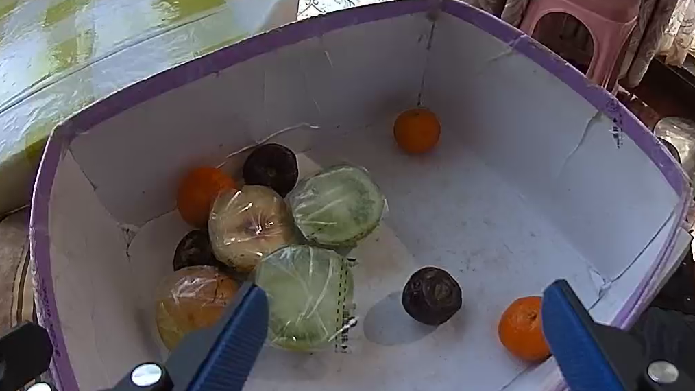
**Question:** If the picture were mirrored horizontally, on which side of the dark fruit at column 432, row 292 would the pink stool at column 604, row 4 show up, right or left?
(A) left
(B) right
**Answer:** A

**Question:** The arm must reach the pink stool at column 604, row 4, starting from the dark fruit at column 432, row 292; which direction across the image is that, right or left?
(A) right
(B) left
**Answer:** A

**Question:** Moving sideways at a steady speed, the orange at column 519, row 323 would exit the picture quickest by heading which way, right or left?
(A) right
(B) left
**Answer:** A

